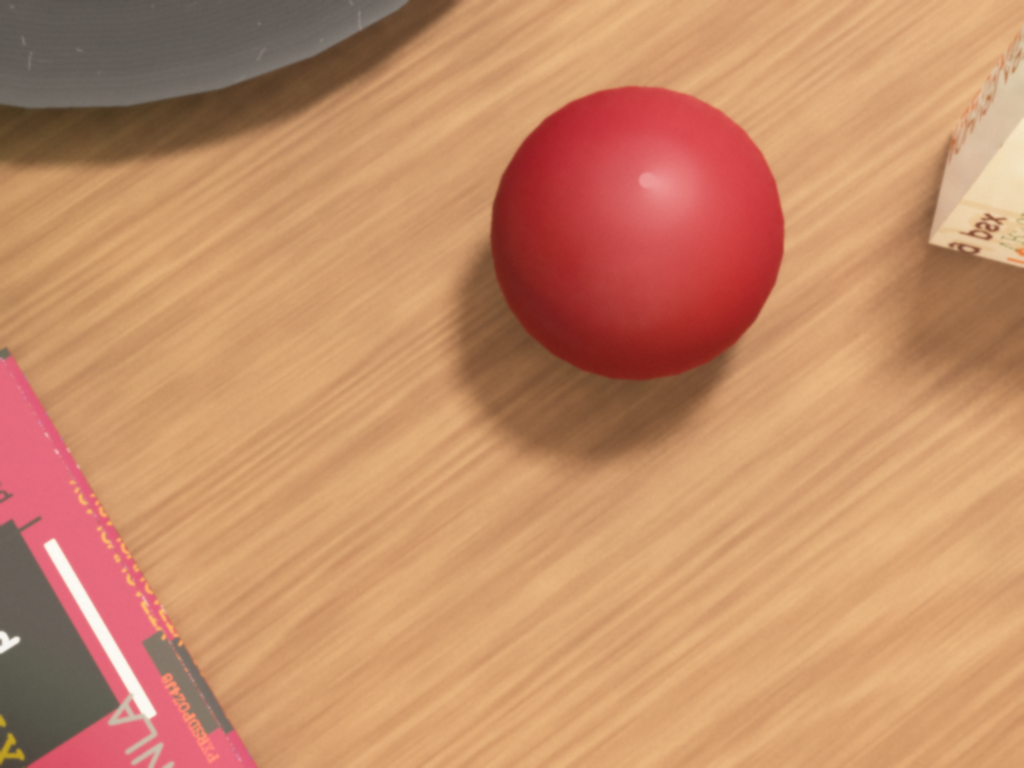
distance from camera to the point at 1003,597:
12.3 in
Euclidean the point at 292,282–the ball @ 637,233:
3.5 in
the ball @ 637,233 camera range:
10.8 in
